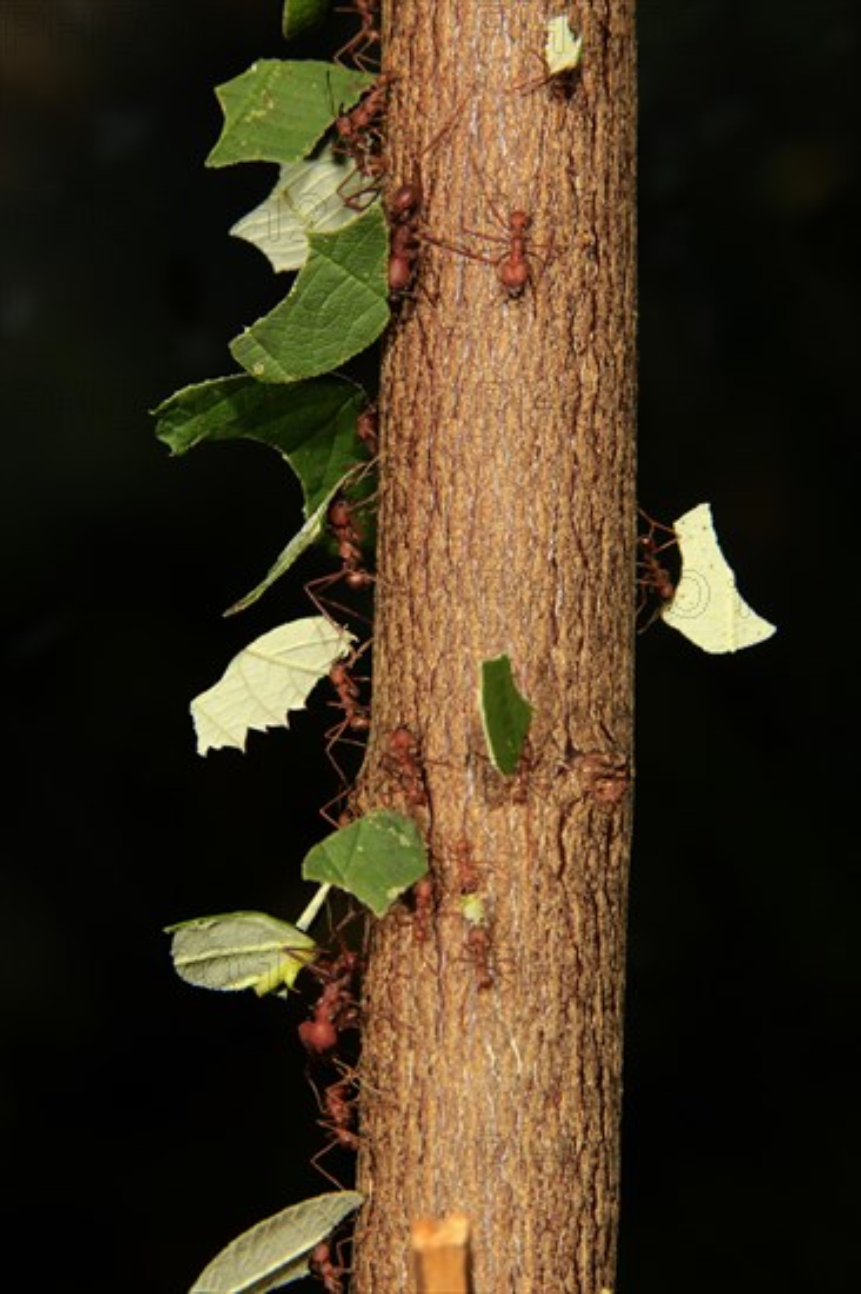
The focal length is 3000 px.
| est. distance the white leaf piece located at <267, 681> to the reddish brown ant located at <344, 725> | 0.009m |
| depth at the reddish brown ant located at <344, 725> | 0.256m |
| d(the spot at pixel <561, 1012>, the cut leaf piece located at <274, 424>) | 0.054m |
